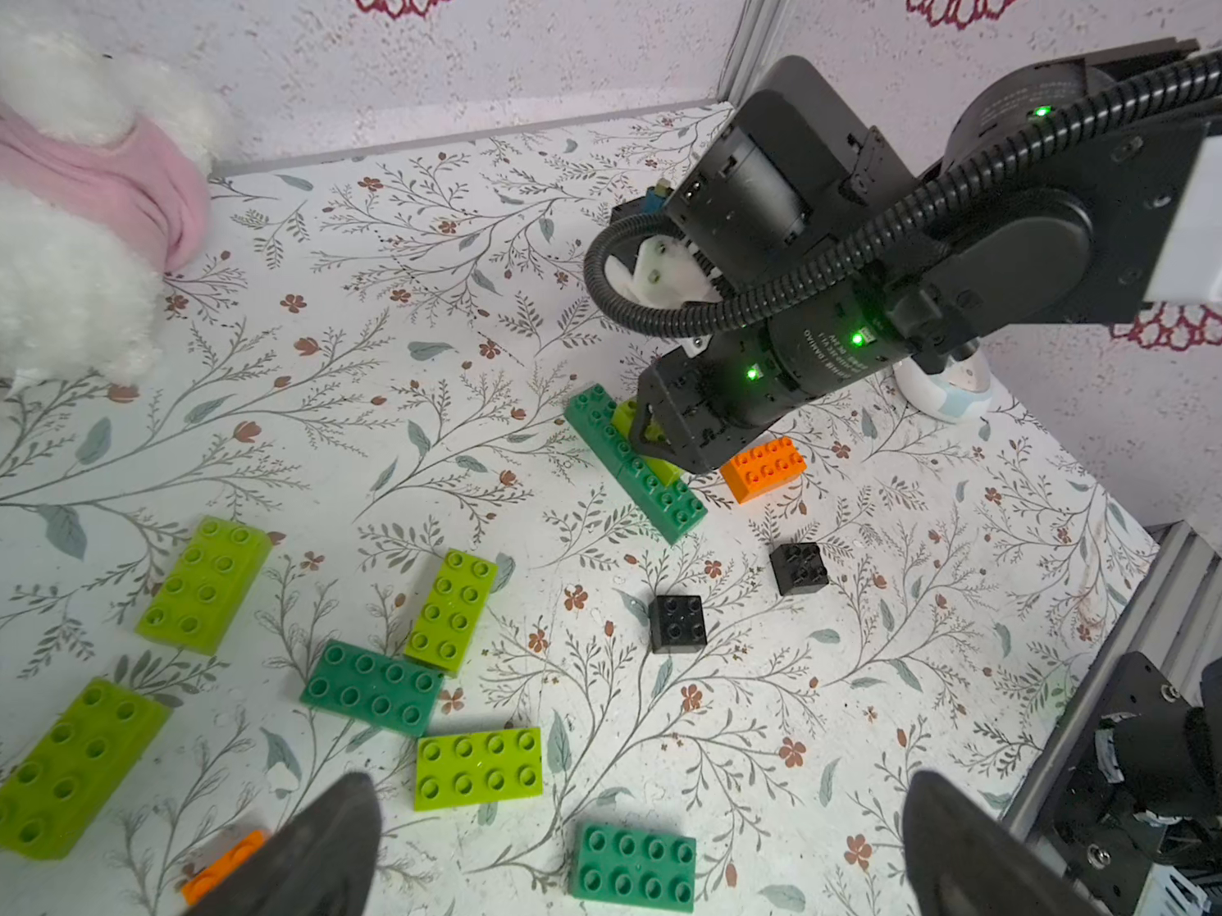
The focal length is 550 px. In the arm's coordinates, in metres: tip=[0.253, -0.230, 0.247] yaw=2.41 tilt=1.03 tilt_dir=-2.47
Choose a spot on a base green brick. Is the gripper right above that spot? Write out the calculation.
Base green brick: pixel (51, 797)
Going straight down, the gripper lands at: (525, 827)
Error right in the picture ≈ -0.206 m
Error up in the picture ≈ 0.009 m
Picture right, in the arm's axes = (cos(yaw), sin(yaw)) = (cos(2.41), sin(2.41)) = (-0.744, 0.668)
Picture up, in the arm's axes = (-sin(yaw), cos(yaw)) = (-0.668, -0.744)
Move = error right · picture right + error up · picture up = -0.206 · (-0.744, 0.668) + 0.009 · (-0.668, -0.744) = (0.147, -0.144) m
Target = tip + move = (0.253, -0.230) + (0.147, -0.144) = (0.400, -0.374) m
Distance to move = √(0.147² + (-0.144)²) = 0.206 m
Lined up (within 0.02 m)? 0.206 ≥ 0.02, so no
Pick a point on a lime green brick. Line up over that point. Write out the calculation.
Lime green brick: pixel (193, 609)
Going straight down, the gripper lands at: (525, 827)
Error right in the picture ≈ -0.183 m
Error up in the picture ≈ 0.091 m
Picture right, in the arm's axes = (cos(yaw), sin(yaw)) = (cos(2.41), sin(2.41)) = (-0.744, 0.668)
Picture up, in the arm's axes = (-sin(yaw), cos(yaw)) = (-0.668, -0.744)
Move = error right · picture right + error up · picture up = -0.183 · (-0.744, 0.668) + 0.091 · (-0.668, -0.744) = (0.075, -0.190) m
Target = tip + move = (0.253, -0.230) + (0.075, -0.190) = (0.328, -0.420) m
Distance to move = √(0.075² + (-0.190)²) = 0.204 m
Lined up before the move (within 0.02 m)? 0.204 ≥ 0.02, so no
